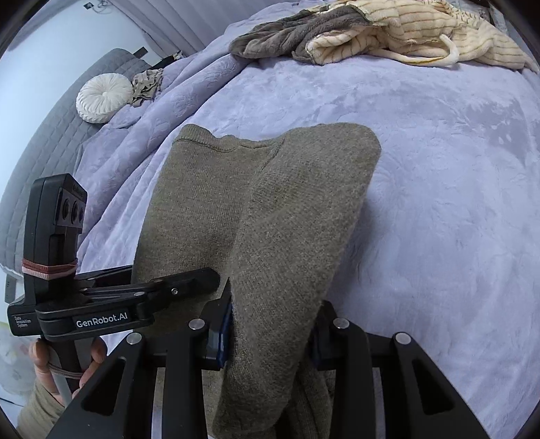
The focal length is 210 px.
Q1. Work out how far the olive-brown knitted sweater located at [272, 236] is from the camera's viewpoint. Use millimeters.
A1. 98 mm

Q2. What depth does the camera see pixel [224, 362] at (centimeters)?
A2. 6.6 cm

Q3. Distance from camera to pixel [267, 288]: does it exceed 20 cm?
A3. No

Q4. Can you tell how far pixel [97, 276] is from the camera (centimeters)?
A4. 13.9 cm

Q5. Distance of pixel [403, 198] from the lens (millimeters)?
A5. 169 mm

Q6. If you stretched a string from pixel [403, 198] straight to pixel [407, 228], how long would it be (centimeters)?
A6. 3.0 cm

